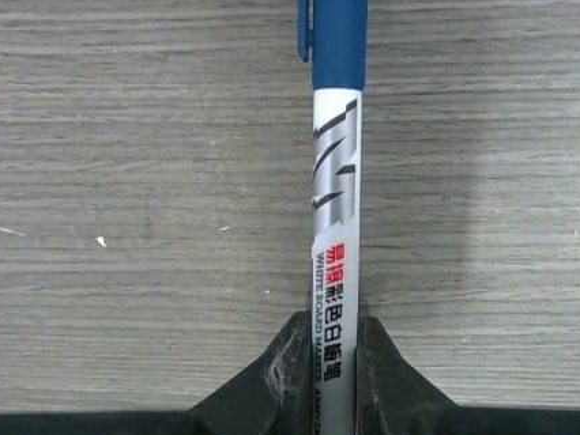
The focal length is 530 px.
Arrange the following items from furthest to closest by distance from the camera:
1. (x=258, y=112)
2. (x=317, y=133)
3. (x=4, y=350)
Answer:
1. (x=4, y=350)
2. (x=258, y=112)
3. (x=317, y=133)

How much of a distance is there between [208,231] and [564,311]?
10.0 centimetres

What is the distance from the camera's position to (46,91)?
14.2cm

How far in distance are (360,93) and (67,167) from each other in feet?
0.275

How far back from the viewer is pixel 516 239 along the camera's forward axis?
134 millimetres

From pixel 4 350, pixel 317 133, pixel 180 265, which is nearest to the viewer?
pixel 317 133

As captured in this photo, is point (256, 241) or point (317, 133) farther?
point (256, 241)

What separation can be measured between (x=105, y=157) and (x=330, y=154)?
66 millimetres

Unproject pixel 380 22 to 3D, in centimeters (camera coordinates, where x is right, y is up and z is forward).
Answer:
(2.1, 4.4, 12.2)

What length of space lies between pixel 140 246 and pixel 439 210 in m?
0.083

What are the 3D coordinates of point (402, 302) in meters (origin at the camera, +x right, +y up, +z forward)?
(0.032, -0.024, 0.147)

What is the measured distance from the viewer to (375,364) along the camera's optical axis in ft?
0.321

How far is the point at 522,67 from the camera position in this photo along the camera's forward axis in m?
0.120

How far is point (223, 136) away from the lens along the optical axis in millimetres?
138

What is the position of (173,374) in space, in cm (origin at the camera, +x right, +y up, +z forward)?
(-3.7, -5.0, 16.9)

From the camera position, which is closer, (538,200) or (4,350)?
(538,200)

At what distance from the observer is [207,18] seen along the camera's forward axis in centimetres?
12.8

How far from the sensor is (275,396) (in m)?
0.086

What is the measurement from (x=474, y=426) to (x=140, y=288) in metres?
0.138

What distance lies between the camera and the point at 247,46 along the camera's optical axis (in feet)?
0.423

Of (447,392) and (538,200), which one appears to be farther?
(447,392)

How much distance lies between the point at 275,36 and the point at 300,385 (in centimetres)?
7.9

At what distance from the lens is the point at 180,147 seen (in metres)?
0.141
